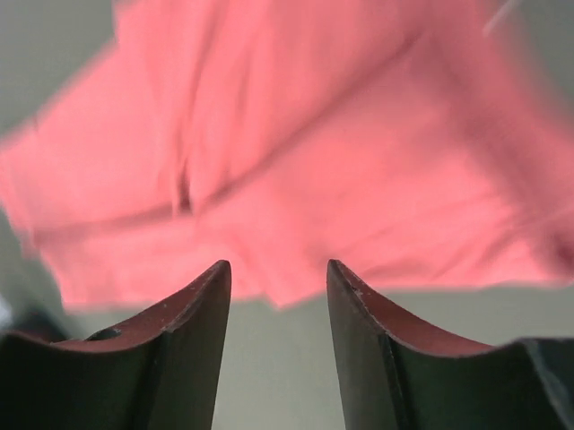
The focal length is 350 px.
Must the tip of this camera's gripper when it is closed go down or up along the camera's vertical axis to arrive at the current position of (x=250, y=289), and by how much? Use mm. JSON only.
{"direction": "down", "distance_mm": 48}

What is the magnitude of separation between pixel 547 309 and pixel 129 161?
34.3cm

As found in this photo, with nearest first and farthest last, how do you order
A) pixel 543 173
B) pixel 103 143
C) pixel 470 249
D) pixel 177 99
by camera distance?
1. pixel 543 173
2. pixel 470 249
3. pixel 177 99
4. pixel 103 143

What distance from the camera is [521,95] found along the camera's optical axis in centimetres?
16.6

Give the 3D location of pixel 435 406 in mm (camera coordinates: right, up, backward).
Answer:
(23, -29, -53)

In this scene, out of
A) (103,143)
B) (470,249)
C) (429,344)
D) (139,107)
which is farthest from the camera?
(103,143)

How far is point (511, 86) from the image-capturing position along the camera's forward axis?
0.17 meters

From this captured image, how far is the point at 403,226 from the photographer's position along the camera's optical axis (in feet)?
0.73

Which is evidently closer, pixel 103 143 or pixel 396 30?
pixel 396 30

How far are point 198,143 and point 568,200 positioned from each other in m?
0.23

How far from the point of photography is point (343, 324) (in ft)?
0.35

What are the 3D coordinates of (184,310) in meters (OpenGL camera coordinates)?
(-0.026, -0.024, -0.090)

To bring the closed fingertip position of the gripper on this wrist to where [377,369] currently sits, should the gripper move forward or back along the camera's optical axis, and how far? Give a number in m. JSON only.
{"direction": "back", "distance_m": 0.077}

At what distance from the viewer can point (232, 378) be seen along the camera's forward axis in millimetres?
432

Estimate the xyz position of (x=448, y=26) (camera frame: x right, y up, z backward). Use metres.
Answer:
(0.078, 0.092, -0.167)

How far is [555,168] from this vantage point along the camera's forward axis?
6.74 inches

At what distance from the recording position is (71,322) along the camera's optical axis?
0.62 m

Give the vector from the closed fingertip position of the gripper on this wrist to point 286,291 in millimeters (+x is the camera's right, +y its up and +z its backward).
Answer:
(3, -44, -160)

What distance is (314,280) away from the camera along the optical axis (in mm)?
286

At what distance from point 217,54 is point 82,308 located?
20.16 inches

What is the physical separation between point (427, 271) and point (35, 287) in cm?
68.5

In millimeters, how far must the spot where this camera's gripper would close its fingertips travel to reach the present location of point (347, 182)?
100

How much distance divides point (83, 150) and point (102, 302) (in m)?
0.23

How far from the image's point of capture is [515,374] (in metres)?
0.04

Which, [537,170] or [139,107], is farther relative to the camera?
[139,107]

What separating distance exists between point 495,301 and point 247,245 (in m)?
0.19

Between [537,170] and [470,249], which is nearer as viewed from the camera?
[537,170]
